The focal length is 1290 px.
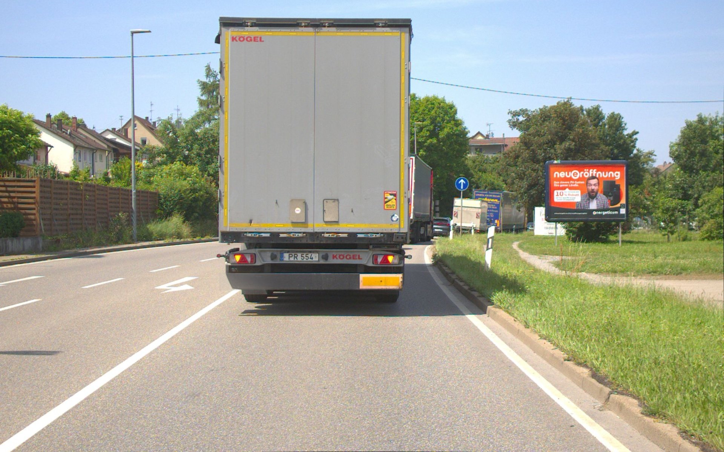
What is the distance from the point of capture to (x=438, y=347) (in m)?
13.7

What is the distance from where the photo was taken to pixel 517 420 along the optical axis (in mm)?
9210

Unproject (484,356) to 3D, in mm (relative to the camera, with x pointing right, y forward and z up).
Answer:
(1248, 12930, -1345)

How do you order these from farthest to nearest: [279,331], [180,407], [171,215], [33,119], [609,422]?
[171,215]
[33,119]
[279,331]
[180,407]
[609,422]

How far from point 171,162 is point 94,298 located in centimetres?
4606

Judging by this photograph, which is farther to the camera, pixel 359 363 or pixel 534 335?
pixel 534 335

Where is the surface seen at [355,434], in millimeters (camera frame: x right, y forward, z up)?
(-26, 8550, -1402)

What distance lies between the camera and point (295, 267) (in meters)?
17.9

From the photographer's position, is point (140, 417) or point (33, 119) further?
point (33, 119)

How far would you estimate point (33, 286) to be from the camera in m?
23.5

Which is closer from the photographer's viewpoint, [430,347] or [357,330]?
[430,347]

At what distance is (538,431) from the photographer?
344 inches

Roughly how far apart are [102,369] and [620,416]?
500 centimetres

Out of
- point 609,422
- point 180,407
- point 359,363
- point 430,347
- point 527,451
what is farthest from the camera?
point 430,347

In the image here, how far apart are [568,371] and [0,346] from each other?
19.9 feet

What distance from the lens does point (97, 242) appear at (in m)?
42.0

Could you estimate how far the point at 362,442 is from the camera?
27.0 ft

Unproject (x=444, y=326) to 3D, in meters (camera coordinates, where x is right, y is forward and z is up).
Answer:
(1.05, 16.11, -1.31)

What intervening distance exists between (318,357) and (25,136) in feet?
80.1

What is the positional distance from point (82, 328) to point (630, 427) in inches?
338

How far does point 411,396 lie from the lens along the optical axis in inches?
410

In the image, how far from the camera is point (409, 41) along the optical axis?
16484mm

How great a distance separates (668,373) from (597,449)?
7.61ft
